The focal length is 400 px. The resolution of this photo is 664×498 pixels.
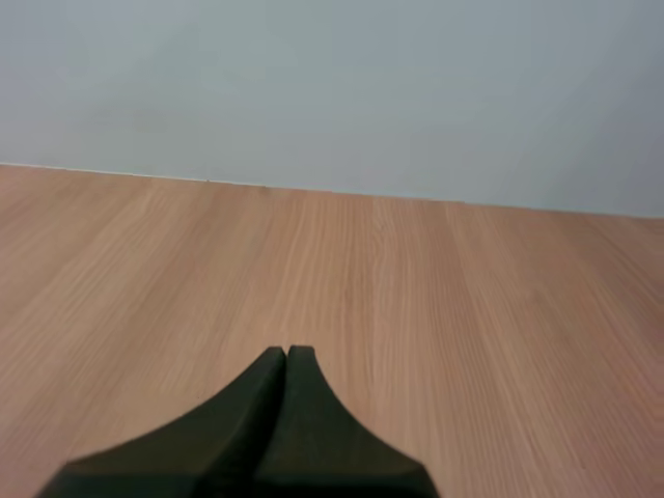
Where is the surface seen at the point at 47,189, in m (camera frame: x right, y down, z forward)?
(-0.331, -0.074, 0.459)

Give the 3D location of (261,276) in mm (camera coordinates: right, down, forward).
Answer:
(-63, 20, 350)

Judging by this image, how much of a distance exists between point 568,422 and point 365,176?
321 millimetres

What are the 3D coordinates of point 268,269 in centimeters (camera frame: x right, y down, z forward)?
(-5.9, 1.4, 35.8)

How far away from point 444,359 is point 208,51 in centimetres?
37.1

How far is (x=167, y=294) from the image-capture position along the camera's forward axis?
0.325 meters

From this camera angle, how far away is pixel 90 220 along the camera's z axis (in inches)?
16.15

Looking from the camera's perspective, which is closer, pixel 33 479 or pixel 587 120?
pixel 33 479

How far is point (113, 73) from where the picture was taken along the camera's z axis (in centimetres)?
42.6

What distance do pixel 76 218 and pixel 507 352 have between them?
1.398 ft

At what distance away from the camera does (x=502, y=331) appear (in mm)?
310

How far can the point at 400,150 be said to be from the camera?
45.7 cm

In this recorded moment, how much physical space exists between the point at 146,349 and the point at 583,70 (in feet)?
1.535

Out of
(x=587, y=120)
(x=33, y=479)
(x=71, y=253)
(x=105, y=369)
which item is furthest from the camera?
(x=587, y=120)

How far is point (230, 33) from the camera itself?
15.61 inches

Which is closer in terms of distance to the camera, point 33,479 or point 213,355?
point 33,479

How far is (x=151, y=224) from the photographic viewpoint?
409mm

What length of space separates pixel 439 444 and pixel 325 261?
187 millimetres

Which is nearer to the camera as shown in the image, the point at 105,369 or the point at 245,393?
the point at 245,393

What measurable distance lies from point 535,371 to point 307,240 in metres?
0.227

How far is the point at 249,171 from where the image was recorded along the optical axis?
48.5 centimetres

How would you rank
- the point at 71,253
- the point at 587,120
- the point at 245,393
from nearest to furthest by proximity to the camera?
1. the point at 245,393
2. the point at 71,253
3. the point at 587,120

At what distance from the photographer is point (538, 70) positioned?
39.8cm
